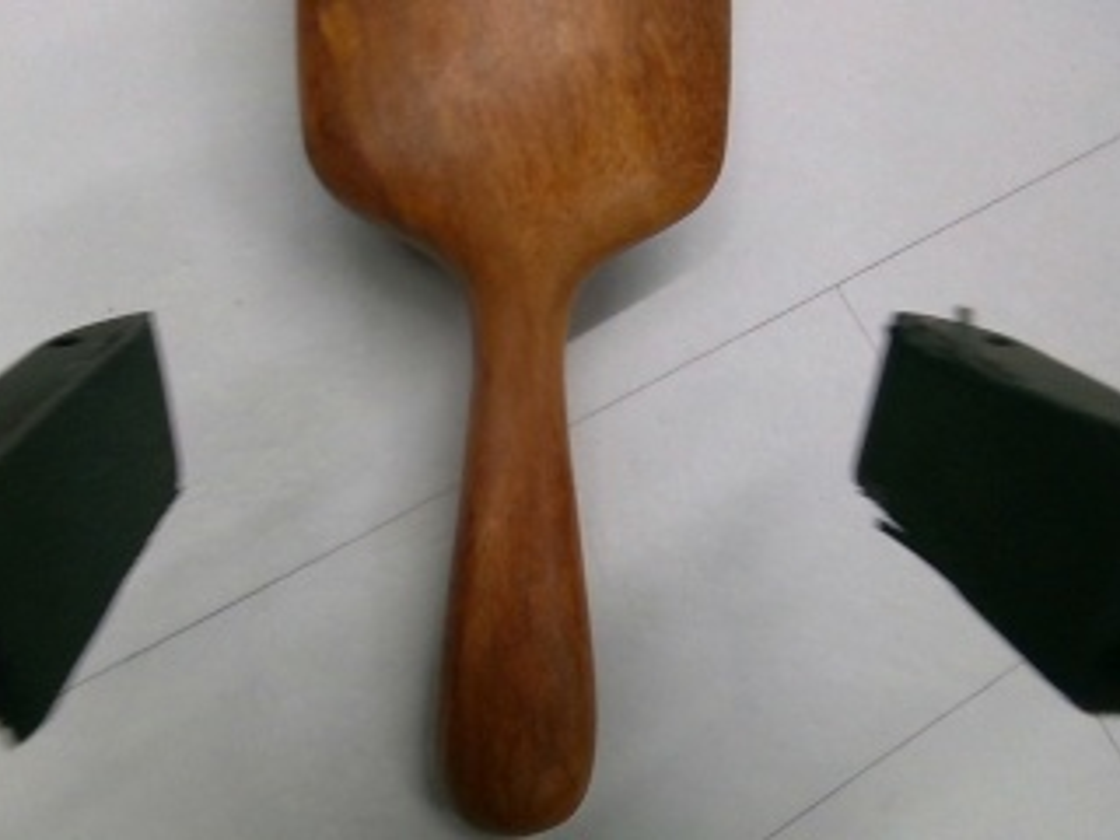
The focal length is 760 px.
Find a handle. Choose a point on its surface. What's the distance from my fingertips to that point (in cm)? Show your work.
Where the fingertips would meet: at (503, 387), depth ≈ 10.8 cm
Handle: at (516, 715), depth ≈ 13.4 cm
Forward = object depth - fingertip depth = 13.4 - 10.8 = 2.6 cm
Right of the fingertips ≈ 0.4 cm
Down from the fingertips ≈ 5.7 cm
Distance = sqrt(forward^2 + right^2 + down^2) = sqrt(2.6^2 + 0.4^2 + 5.7^2) = 6.3 cm
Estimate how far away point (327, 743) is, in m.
0.148
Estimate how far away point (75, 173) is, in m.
0.160
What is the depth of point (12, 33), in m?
0.163
